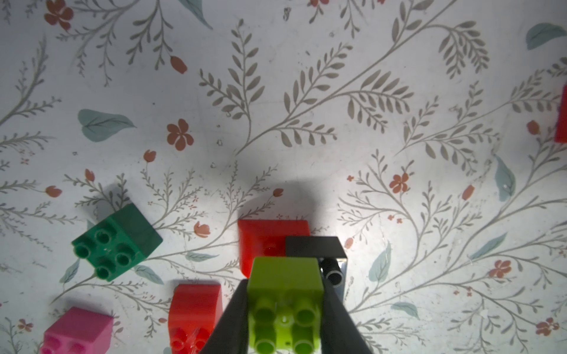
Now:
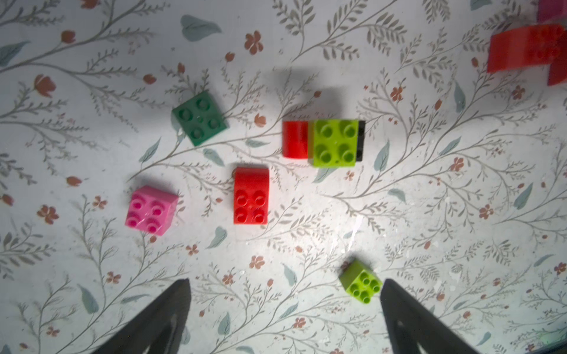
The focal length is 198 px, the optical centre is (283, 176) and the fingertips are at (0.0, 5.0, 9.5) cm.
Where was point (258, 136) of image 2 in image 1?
[202, 248]
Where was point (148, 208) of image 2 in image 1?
[65, 349]
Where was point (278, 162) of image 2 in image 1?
[231, 277]
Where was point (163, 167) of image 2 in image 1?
[89, 287]
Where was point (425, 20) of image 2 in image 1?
[445, 74]
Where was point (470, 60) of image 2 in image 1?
[525, 126]
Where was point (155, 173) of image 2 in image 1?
[80, 293]
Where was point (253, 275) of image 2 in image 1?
out of view
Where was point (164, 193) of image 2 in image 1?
[94, 316]
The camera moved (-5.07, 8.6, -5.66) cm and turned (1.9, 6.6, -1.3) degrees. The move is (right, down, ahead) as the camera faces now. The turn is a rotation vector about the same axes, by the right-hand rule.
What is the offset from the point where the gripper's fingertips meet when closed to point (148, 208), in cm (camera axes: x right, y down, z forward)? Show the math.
Match in image 1: (65, 349)
Lens distortion: small
Corrected for the turn = (65, 349) rotated by (-1.9, -6.6, 1.3) degrees = (-7, 384)
Disparity in y = 384 - 208 = 176 px
Pixels from centre = 384 - 176 = 208 px
Depth = (focal length * move down - pixels from centre * move ahead) / disparity = (198 * 8.6 - 208 * (-5.66)) / 176 = (1702.8 - (-1177.28)) / 176 = 2880.08 / 176 = 16.4 cm
Right of the camera ≈ -11.2 cm
Down from the camera ≈ 2.5 cm
Offset = (right, down, depth) - fingertips = (-11.2, 2.5, 16.4) - (0.0, 5.0, 9.5) = (-11.2, -2.5, 6.9) cm
Between the fingers? no
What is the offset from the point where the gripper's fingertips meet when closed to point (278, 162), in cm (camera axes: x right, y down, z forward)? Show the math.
Match in image 1: (231, 277)
Lens distortion: small
Corrected for the turn = (231, 277) rotated by (-1.9, -6.6, 1.3) degrees = (202, 288)
Disparity in y = 288 - 162 = 126 px
Pixels from centre = 288 - 176 = 112 px
Depth = (focal length * move down - pixels from centre * move ahead) / disparity = (198 * 8.6 - 112 * (-5.66)) / 126 = (1702.8 - (-633.92)) / 126 = 2336.72 / 126 = 18.5 cm
Right of the camera = (x - centre x) * depth / focal length = (278 - 283) * 18.5 / 198 = -0.5 cm
Down from the camera = (y - centre y) * depth / focal length = (162 - 176) * 18.5 / 198 = -1.3 cm
Offset = (right, down, depth) - fingertips = (-0.5, -1.3, 18.5) - (0.0, 5.0, 9.5) = (-0.5, -6.3, 9.0) cm
Between the fingers? no
